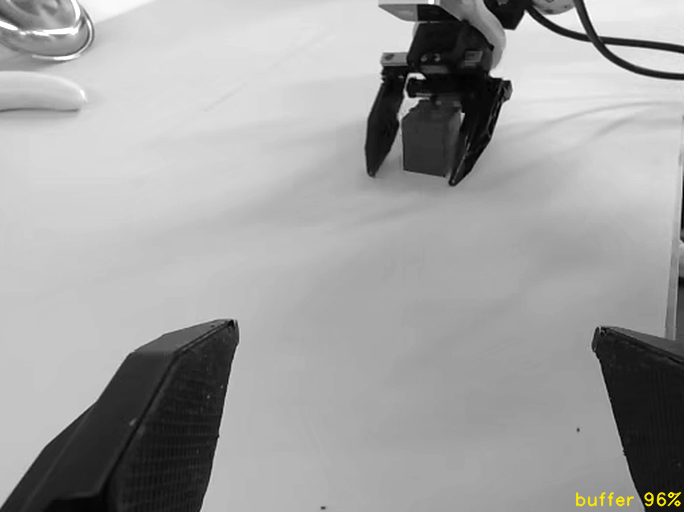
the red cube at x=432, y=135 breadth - 3.7 cm.
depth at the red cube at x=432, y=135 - 35.4 cm.
